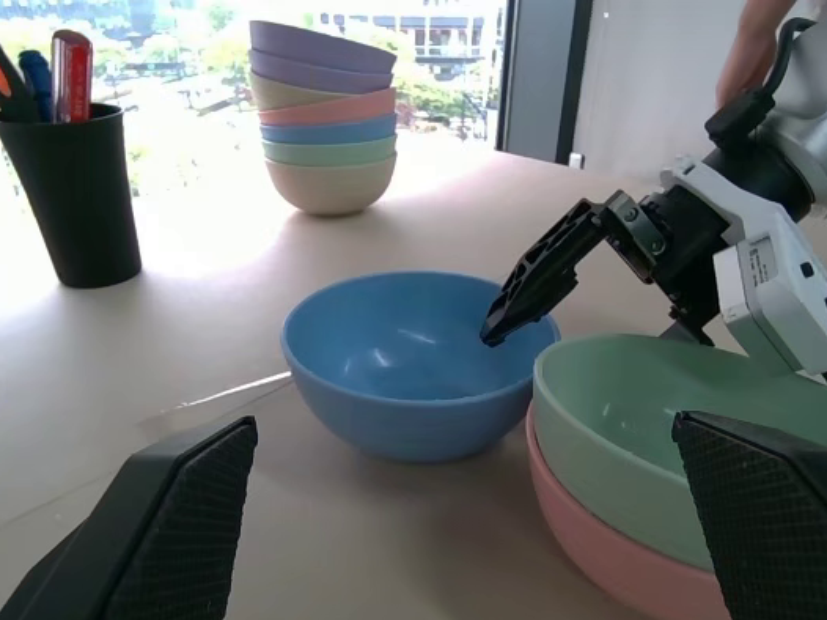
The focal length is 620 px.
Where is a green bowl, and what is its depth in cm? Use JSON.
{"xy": [313, 156], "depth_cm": 54.2}
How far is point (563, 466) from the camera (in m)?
0.202
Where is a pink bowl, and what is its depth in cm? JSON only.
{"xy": [367, 106], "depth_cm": 52.6}
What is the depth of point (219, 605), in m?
0.085
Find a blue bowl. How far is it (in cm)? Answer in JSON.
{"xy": [395, 370], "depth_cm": 34.7}
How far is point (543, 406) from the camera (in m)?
0.212
